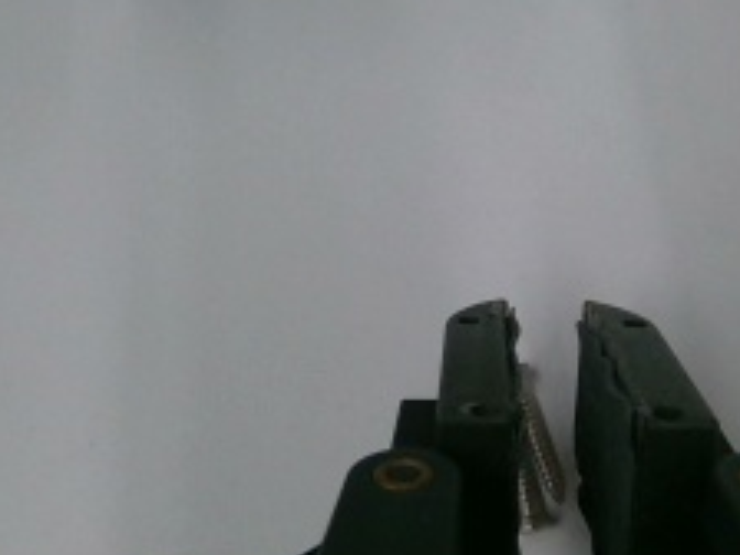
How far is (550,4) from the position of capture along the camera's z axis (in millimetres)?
151

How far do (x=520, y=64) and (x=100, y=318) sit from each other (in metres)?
0.10

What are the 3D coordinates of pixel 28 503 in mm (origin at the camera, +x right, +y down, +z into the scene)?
(-68, 46, 153)

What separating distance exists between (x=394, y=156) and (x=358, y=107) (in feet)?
0.05

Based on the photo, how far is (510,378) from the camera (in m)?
0.08

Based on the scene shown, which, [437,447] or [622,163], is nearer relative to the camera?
[437,447]

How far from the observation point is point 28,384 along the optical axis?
16.2 cm

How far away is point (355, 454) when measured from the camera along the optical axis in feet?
0.44

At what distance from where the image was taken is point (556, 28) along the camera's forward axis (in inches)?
5.87

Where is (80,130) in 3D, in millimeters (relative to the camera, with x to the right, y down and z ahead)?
(-66, -34, 179)

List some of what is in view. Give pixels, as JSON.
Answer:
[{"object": "small screw", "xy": [533, 447]}]

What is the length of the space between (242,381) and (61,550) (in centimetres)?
4.8

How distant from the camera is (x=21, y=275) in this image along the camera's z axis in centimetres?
17.1

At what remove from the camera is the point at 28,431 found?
6.24 inches

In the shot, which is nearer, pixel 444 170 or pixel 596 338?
pixel 596 338

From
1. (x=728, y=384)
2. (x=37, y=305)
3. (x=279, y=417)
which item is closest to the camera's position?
(x=728, y=384)

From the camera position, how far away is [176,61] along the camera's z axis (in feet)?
0.58

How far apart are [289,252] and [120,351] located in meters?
0.04
